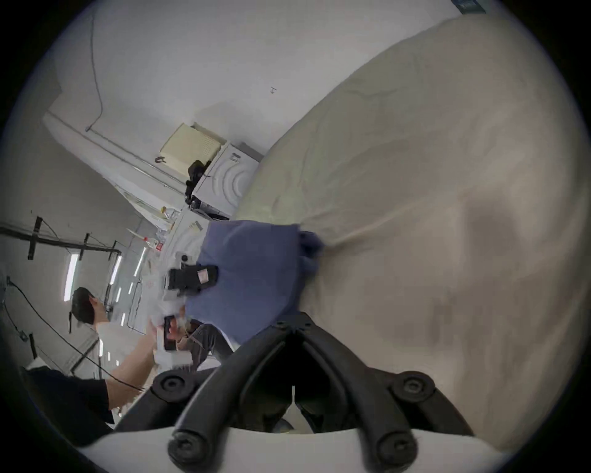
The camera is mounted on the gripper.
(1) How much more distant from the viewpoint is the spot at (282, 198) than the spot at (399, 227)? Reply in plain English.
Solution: Compared with the spot at (399, 227), the spot at (282, 198) is farther from the lens by 27.2 centimeters.
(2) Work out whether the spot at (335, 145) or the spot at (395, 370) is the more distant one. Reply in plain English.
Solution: Of the spot at (335, 145) and the spot at (395, 370), the one sitting further away is the spot at (335, 145).
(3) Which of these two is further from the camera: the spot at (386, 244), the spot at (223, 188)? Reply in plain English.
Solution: Measured from the camera, the farther of the spot at (386, 244) and the spot at (223, 188) is the spot at (223, 188).
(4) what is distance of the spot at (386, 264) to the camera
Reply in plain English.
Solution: The image puts the spot at (386, 264) at a depth of 13.4 centimeters.
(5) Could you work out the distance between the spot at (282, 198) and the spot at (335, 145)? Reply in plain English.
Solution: The spot at (282, 198) and the spot at (335, 145) are 17.4 centimeters apart.
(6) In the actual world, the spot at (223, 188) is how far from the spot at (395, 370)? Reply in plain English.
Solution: The distance from the spot at (223, 188) to the spot at (395, 370) is 134.9 centimeters.
